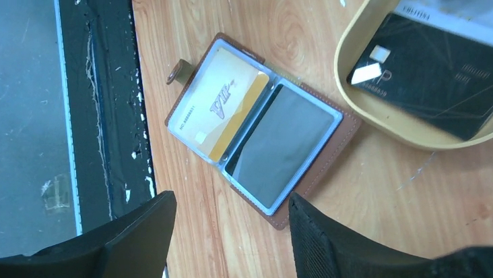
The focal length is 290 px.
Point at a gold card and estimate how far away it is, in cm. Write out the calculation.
Pixel: (227, 86)
Opposite edges: (190, 145), (243, 60)
Apparent size = √((243 − 190)² + (145 − 60)²) = 100 px
True size ≈ 8.6 cm
Depth = focal length × true size ÷ apparent size = 290 × 8.6 ÷ 100 = 24.9 cm
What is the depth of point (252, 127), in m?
0.238
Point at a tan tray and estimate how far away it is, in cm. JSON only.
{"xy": [351, 50], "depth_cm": 19.2}
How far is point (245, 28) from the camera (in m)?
0.261
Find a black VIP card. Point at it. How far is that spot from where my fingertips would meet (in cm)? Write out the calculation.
Where the fingertips would meet: pixel (229, 198), depth ≈ 14.9 cm
Black VIP card: pixel (440, 74), depth ≈ 18.3 cm
Ahead = object depth − fingertip depth = 18.3 − 14.9 = 3.4 cm
Right of the fingertips ≈ 13.3 cm
Down from the fingertips ≈ -7.4 cm
Straight-line distance = √(ahead² + right² + down²) = √(3.4² + 13.3² + (-7.4)²) = 15.6 cm
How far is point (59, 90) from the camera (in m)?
0.376
